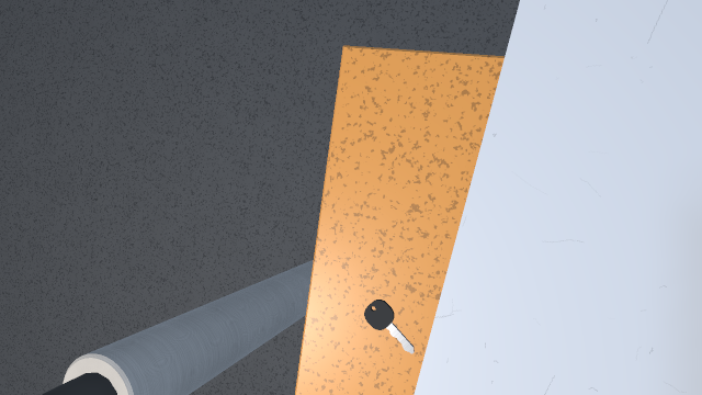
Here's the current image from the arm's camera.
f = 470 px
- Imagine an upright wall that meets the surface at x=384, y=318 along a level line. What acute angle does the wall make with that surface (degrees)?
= 90
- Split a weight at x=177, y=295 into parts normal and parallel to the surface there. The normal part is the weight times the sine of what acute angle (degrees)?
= 90
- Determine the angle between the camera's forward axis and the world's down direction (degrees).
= 18
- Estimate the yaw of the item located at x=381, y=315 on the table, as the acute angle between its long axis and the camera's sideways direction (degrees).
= 45
